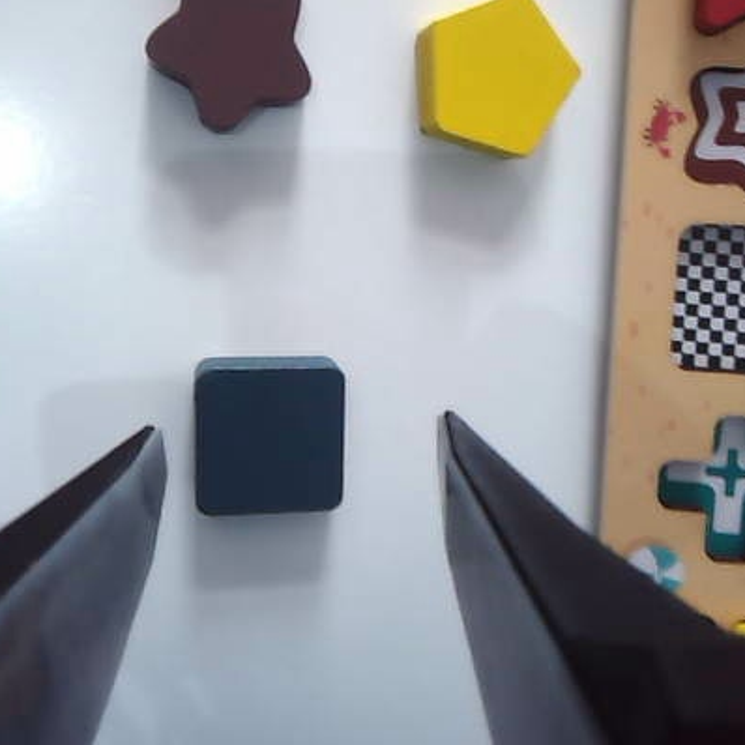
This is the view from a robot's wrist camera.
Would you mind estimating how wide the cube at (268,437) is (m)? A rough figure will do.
Maybe 0.03 m.
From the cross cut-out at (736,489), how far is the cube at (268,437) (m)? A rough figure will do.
Just about 0.12 m.
